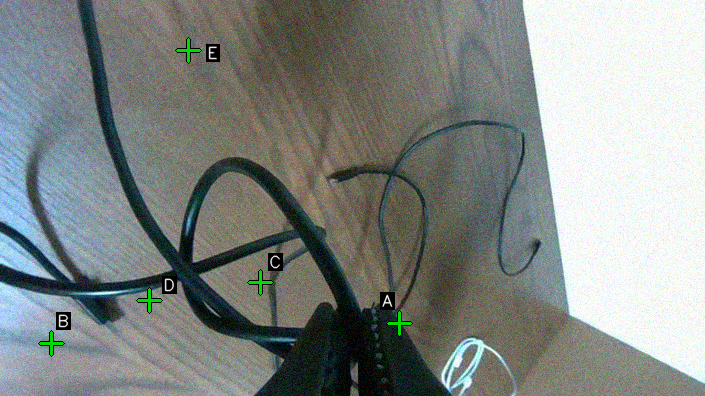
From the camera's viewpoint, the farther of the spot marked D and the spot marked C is the spot marked C.
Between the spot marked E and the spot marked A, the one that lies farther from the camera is the spot marked E.
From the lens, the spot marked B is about 0.238 metres away.
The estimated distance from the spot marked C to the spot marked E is 0.195 metres.
